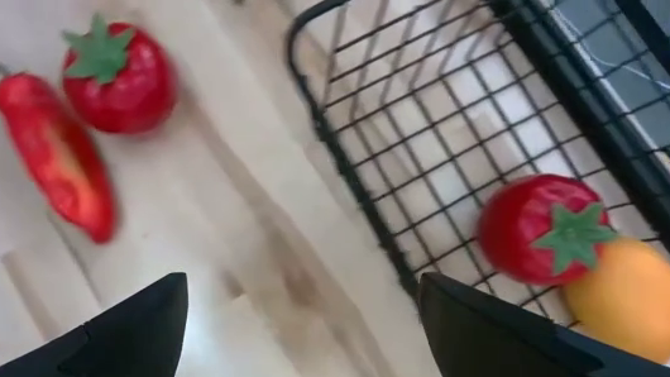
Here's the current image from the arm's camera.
1. Which object has less sideways clearance from the picture's left border, the pepper at (57, 153) or the orange at (631, 295)?
The pepper
2. After the wrist spins the camera half a turn around its viewing axis, where would the pepper at (57, 153) be relative to the orange at (631, 295): left or right?
Right
3. Taking leftward in the camera view as positive, is the sideways position of the tomato at (540, 228) minus that of the gripper positive or negative?
Negative
